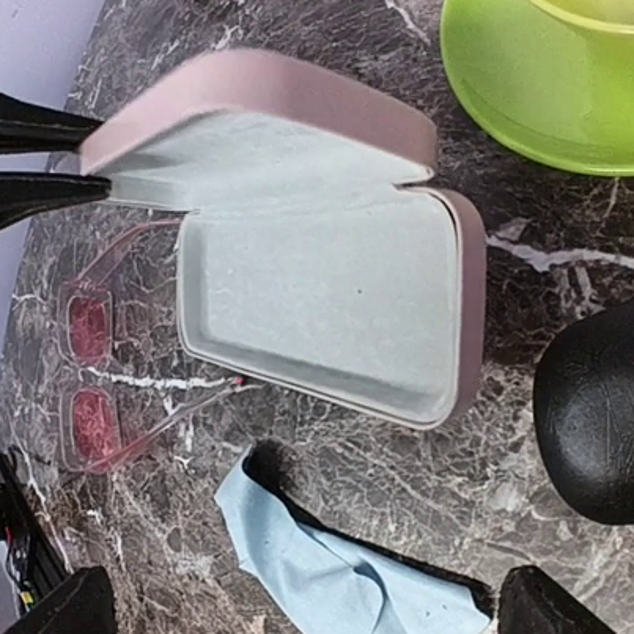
Q: closer to the fingers: the light-blue cloth at [373, 617] or the green saucer at [565, 106]
A: The light-blue cloth
Q: If I wanted my jaws lined up with the pink case at [331, 276], how far would I slide sideways?
A: 0.9 cm right
Q: Teleop check: in the wrist view, should I jog up or down to line up with the pink case at [331, 276], and how far?
A: 2.2 cm up
Q: Determine the axial distance between the fingertips and the pink case at [331, 276].
A: 11.8 cm
